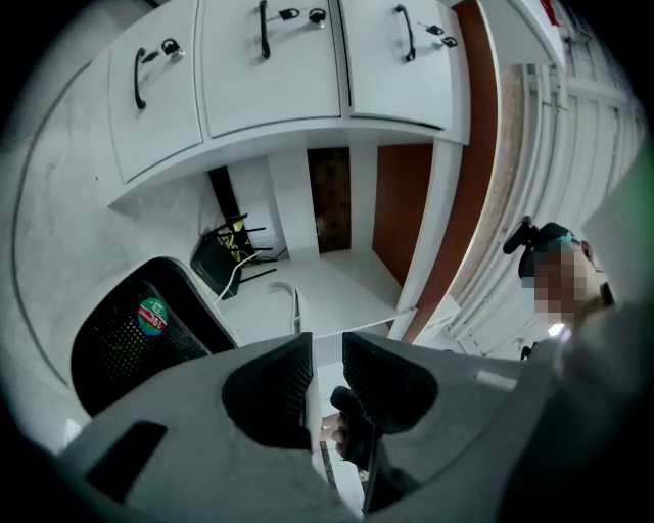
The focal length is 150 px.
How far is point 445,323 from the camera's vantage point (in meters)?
1.52

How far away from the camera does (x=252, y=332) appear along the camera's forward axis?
1.512ft

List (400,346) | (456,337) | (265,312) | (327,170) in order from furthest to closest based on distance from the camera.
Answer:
(456,337) > (327,170) > (265,312) > (400,346)

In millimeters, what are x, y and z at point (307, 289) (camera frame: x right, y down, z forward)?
(-79, 131, 610)

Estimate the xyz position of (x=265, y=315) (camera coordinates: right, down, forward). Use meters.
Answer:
(-0.224, 0.212, 0.521)

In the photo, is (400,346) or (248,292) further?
(248,292)

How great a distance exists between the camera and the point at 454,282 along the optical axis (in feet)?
1.07

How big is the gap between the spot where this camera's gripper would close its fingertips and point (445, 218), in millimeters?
357

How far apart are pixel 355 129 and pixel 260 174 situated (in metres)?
0.53

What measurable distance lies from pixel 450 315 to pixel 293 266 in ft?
5.73

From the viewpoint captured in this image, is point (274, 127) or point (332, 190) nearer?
point (274, 127)

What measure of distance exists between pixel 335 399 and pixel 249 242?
784 mm

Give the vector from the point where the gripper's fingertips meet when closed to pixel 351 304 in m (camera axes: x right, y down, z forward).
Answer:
(0.078, 0.116, 0.418)

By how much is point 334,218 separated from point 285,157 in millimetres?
409

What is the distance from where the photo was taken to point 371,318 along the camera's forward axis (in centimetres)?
47.4

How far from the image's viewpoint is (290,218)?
63.5cm

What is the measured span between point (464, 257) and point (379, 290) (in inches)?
13.04

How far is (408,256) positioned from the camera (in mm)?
503

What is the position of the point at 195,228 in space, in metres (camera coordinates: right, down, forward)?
(-0.457, -0.100, 0.440)

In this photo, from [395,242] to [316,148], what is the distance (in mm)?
530

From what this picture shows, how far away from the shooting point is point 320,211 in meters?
0.79

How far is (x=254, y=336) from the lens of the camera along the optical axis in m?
0.44

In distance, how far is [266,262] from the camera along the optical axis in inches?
30.56

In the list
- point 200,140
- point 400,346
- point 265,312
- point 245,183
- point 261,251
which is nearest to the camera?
point 400,346

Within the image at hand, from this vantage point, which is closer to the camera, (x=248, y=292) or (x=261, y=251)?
(x=248, y=292)

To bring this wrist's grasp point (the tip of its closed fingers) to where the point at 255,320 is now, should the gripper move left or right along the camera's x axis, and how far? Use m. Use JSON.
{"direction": "left", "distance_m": 0.261}

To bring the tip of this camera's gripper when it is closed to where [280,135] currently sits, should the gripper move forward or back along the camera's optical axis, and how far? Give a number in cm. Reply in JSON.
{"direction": "forward", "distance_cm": 7.3}
